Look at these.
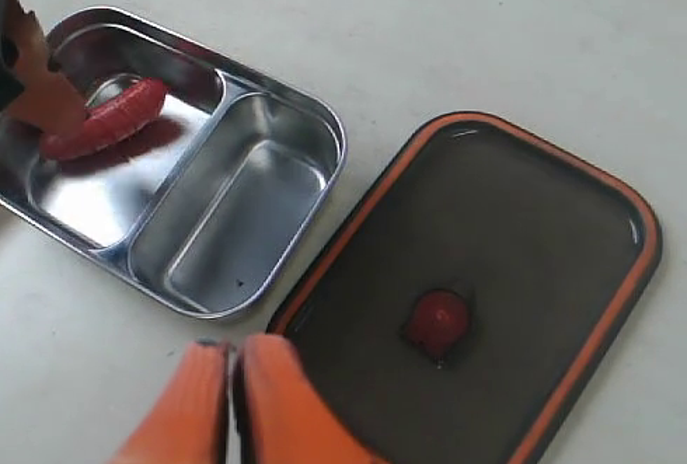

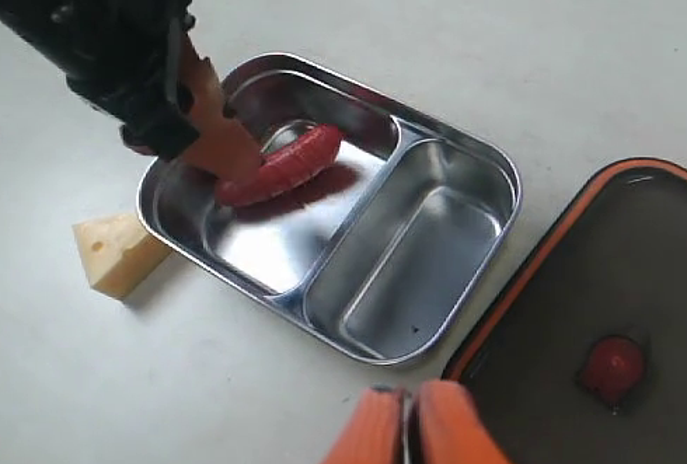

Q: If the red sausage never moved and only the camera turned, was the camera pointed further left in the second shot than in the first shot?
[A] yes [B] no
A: [A] yes
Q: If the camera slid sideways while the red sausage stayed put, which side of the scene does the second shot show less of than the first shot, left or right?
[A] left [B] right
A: [B] right
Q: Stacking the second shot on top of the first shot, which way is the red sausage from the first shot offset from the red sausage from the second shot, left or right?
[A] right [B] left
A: [B] left
